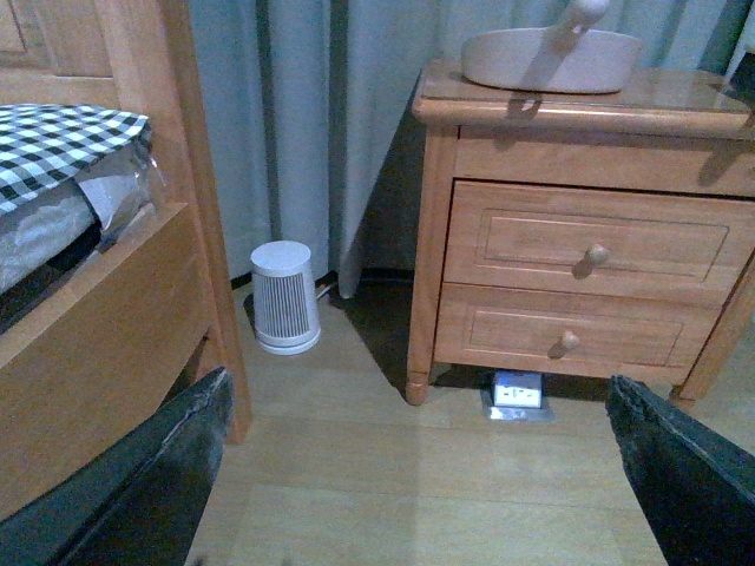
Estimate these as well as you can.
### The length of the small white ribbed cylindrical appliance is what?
Approximately 226 millimeters

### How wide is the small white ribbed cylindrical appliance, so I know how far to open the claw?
Approximately 120 millimeters

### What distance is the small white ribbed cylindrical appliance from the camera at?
Approximately 880 millimeters

